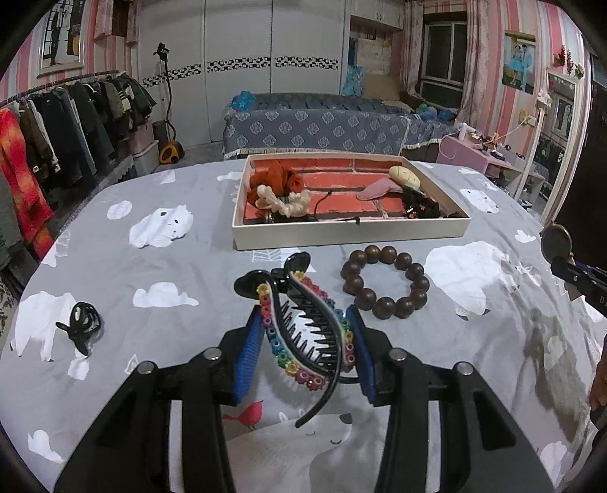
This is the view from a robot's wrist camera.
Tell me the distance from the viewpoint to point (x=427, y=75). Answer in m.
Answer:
Approximately 2.404 m.
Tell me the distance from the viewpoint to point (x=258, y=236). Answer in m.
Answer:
Approximately 0.259 m.
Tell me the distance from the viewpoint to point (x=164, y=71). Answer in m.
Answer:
Approximately 2.095 m.
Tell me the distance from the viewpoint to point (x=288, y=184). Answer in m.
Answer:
Approximately 0.312 m.
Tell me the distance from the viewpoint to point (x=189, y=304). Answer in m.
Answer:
Approximately 0.208 m.
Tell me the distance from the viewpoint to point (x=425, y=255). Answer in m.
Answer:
Approximately 0.272 m.
